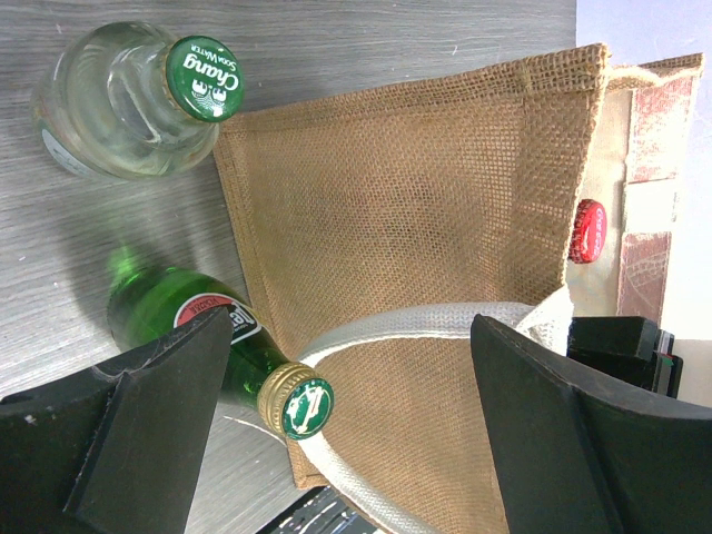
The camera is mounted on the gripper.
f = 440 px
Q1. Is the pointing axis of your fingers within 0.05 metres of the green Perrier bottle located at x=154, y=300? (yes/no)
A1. No.

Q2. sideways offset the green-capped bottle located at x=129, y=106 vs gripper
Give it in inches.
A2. Left by 3 inches.

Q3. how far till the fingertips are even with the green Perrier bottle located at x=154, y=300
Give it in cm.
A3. About 5 centimetres.

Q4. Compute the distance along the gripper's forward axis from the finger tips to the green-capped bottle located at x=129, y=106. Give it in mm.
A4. About 60 millimetres.

